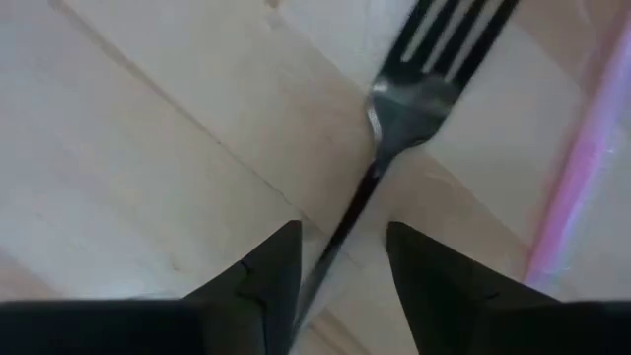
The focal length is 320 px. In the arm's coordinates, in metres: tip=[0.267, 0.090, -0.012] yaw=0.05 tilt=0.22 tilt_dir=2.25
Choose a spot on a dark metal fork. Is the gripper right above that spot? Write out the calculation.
Dark metal fork: pixel (414, 98)
Going straight down, the gripper lands at: (349, 231)
Gap right in the image ≈ 0.019 m
Gap up in the image ≈ 0.045 m
Image right, in the arm's axes = (cos(yaw), sin(yaw)) = (cos(0.05), sin(0.05)) = (0.999, 0.050)
Image up, in the arm's axes = (-sin(yaw), cos(yaw)) = (-0.050, 0.999)
Move = gap right × image right + gap up × image up = 0.019 × (0.999, 0.050) + 0.045 × (-0.050, 0.999) = (0.017, 0.046) m
Target = tip + move = (0.267, 0.090) + (0.017, 0.046) = (0.284, 0.136) m
Length of the move = √(0.017² + 0.046²) = 0.049 m
Lined up (within 0.02 m)? 0.049 ≥ 0.02, so no
